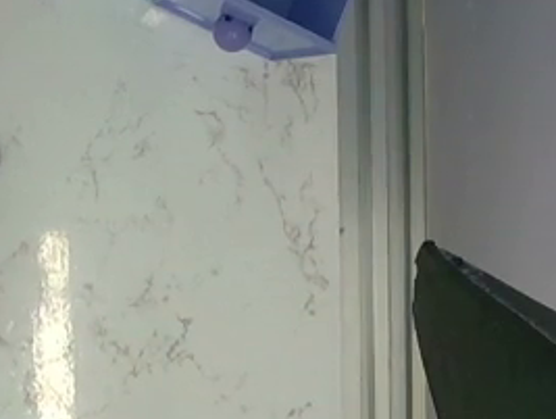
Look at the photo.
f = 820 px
[INFO] the spot at pixel (507,326) depth (from camera) (metres): 0.110
[INFO] the spot at pixel (23,349) depth (from camera) (metres): 0.408
[INFO] the spot at pixel (275,92) depth (from camera) (metres): 0.437
[INFO] the spot at pixel (396,46) depth (from camera) (metres): 0.478
[INFO] the spot at pixel (38,65) depth (from camera) (metres): 0.395
[INFO] the spot at pixel (544,334) depth (from camera) (metres): 0.104
[INFO] range to the spot at pixel (34,222) (metres): 0.403
